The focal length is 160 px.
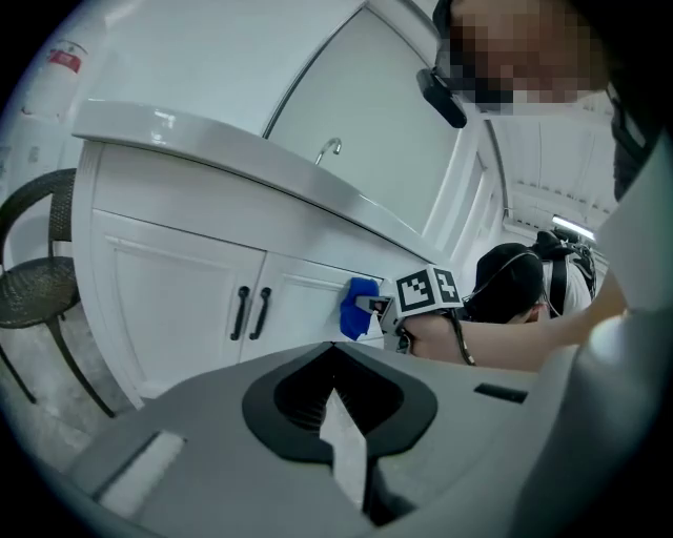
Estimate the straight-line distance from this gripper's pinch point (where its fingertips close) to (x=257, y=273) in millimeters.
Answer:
200

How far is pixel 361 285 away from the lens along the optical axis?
0.34m

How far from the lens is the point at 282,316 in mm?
309

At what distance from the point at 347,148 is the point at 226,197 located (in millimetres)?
1006

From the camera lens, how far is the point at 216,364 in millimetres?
268

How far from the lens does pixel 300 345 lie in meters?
0.37

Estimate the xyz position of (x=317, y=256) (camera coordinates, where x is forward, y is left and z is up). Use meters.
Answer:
(0.290, 0.035, 0.016)

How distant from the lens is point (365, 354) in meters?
0.09

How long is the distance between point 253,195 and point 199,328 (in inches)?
10.08

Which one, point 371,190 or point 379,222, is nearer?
point 379,222

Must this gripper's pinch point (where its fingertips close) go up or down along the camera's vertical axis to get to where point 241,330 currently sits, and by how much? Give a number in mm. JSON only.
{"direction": "down", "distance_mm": 75}

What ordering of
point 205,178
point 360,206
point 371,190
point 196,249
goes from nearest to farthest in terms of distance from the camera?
point 205,178, point 196,249, point 360,206, point 371,190

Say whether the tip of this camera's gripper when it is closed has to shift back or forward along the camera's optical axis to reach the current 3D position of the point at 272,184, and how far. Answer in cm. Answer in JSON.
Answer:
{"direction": "forward", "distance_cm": 7.7}

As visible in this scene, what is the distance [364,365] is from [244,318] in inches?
10.73

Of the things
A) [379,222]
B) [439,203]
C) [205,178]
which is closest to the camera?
[205,178]

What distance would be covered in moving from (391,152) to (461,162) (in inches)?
47.79

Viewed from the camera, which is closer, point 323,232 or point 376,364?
point 376,364

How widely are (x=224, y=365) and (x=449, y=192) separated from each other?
2283mm

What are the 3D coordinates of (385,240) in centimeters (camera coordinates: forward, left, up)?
(35.4, -11.4, 5.8)

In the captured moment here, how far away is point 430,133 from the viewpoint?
1.15 meters

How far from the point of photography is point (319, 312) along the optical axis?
35.5 centimetres

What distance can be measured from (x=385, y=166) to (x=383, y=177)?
0.282 feet

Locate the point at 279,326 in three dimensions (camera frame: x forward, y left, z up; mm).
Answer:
(315, 121, -130)

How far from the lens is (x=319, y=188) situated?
215 mm

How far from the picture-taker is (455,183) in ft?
4.88

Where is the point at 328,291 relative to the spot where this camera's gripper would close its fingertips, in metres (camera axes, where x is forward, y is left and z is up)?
(0.231, 0.024, -0.004)

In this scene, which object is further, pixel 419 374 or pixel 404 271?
pixel 404 271
